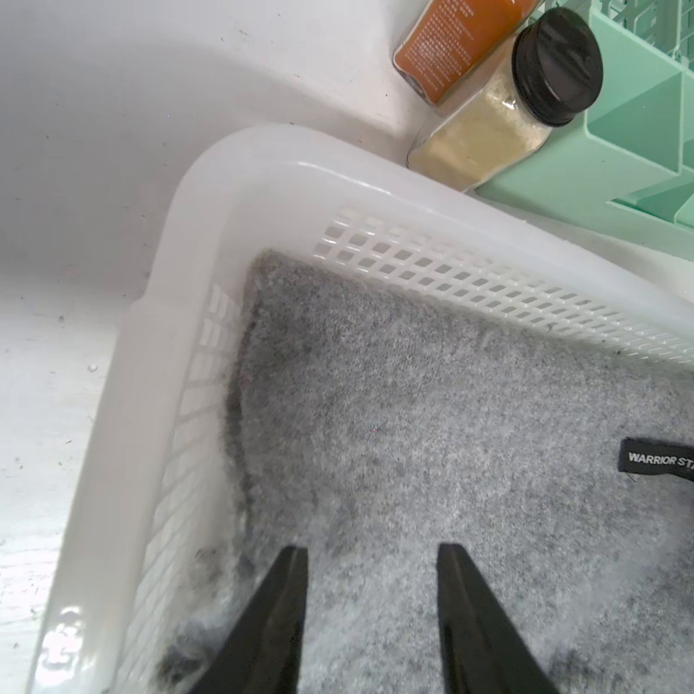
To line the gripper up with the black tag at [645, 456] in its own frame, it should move 14.8 cm right and 6.2 cm down.
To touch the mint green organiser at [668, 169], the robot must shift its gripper 16.9 cm right, 6.9 cm up and 17.9 cm forward.
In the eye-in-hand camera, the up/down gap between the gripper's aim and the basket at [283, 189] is 7.2 cm up.
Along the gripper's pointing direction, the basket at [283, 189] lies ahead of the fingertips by 6.8 cm.
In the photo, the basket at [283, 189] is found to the left of the gripper.
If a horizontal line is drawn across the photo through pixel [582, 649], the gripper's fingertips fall above it.
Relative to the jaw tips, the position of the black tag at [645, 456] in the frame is higher.
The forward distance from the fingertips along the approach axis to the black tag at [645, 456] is 10.0 cm.
